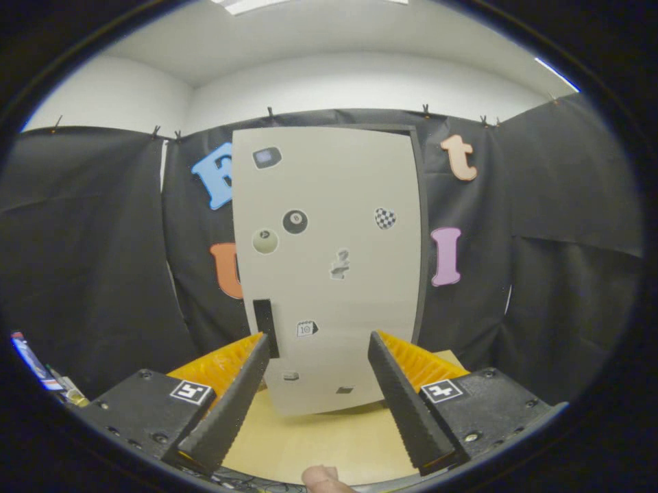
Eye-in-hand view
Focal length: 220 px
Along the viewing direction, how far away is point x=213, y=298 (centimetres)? 88.7 centimetres
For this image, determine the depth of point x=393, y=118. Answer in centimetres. 84.8 centimetres
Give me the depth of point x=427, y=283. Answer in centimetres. 95.1 centimetres
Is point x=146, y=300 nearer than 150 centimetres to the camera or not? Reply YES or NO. YES
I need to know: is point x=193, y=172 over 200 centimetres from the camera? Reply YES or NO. NO
